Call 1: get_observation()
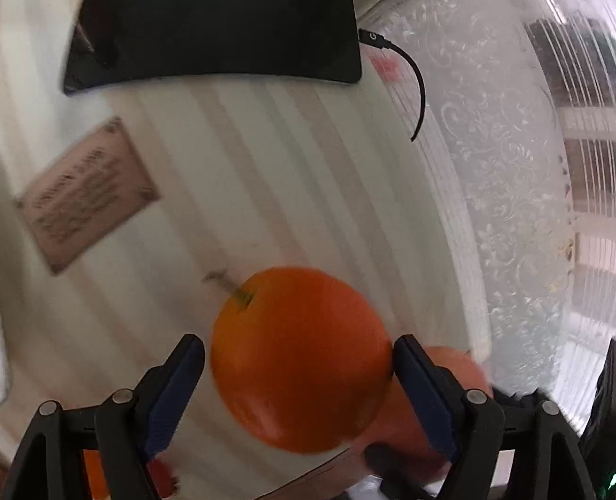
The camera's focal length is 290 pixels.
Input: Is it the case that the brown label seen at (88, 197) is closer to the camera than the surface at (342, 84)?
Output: Yes.
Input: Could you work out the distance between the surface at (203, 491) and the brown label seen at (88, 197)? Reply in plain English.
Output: Looks like 11.1 inches.
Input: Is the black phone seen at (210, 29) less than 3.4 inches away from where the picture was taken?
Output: No.
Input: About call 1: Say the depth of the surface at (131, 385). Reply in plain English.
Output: Somewhere near 6.3 inches.
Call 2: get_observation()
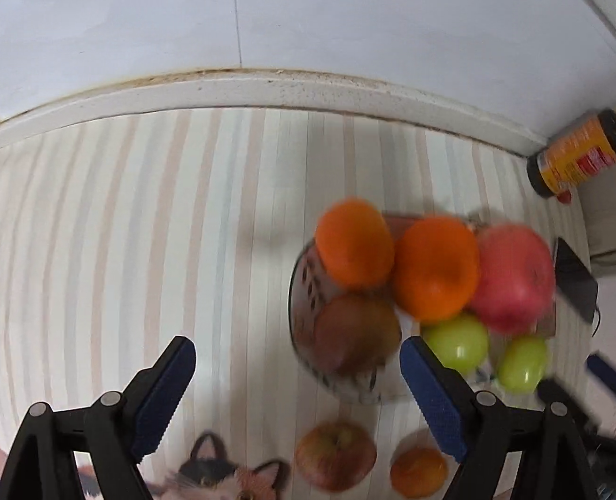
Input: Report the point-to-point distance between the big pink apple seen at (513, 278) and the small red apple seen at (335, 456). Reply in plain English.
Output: It's about 7.6 inches.
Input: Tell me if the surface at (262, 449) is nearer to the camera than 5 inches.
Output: No.
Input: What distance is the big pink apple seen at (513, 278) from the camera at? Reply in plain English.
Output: It's about 7.4 inches away.
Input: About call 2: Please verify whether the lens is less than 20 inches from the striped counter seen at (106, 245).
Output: Yes.
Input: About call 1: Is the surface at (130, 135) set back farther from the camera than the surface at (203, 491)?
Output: No.
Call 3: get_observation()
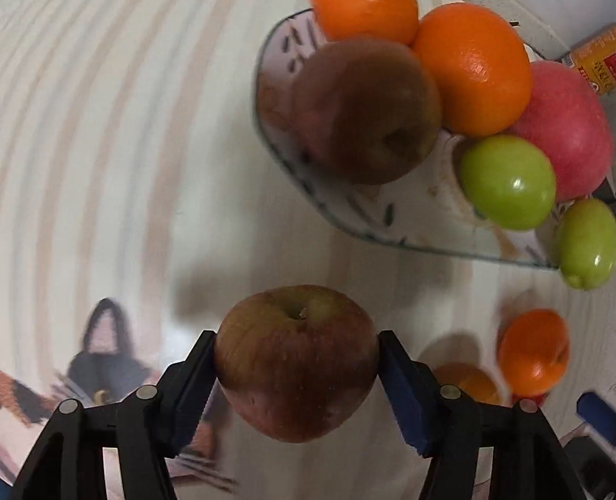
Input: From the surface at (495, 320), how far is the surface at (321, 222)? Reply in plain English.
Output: approx 5.6 inches
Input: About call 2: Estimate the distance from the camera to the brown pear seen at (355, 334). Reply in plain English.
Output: Maybe 7.0 inches.
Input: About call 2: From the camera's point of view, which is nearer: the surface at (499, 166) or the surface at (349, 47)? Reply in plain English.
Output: The surface at (349, 47).
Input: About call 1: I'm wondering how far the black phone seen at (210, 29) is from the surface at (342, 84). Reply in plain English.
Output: Around 3.7 inches, point to point.
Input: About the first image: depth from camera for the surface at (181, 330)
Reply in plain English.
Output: The depth is 6.6 inches.
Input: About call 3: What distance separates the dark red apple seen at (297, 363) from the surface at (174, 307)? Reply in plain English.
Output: Best guess: 3.2 inches.
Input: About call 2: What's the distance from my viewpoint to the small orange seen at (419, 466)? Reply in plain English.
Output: It's 7.4 inches away.
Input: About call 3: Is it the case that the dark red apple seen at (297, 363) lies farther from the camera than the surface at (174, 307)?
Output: No.
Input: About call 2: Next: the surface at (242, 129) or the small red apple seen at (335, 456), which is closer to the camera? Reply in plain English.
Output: That's the small red apple seen at (335, 456).
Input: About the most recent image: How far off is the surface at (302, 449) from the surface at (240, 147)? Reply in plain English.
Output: 7.0 inches or so.
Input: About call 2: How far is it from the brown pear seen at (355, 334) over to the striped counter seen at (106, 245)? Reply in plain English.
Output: About 9.5 inches apart.
